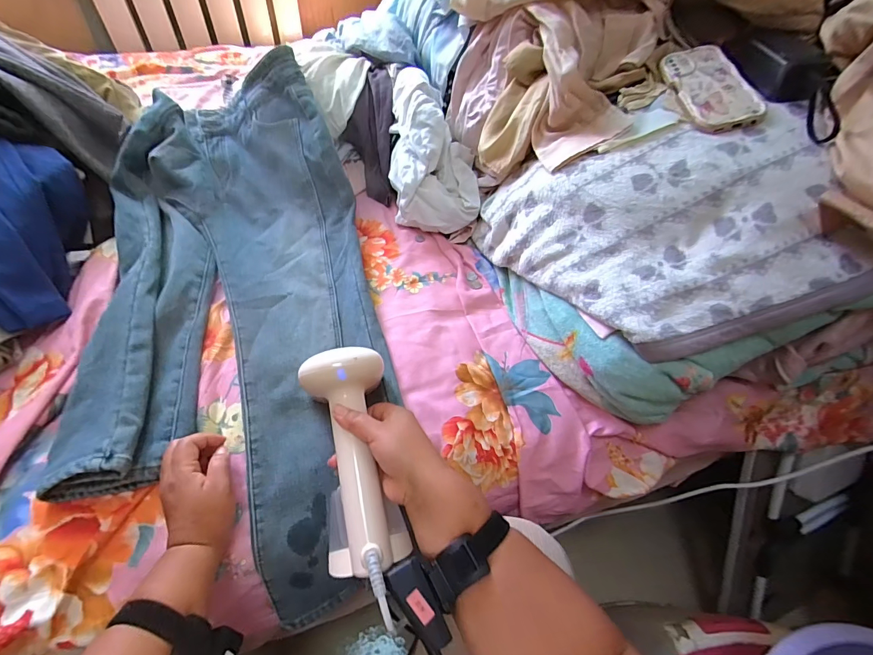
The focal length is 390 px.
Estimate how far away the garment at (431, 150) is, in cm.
72.3
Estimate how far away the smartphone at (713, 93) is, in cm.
54.3
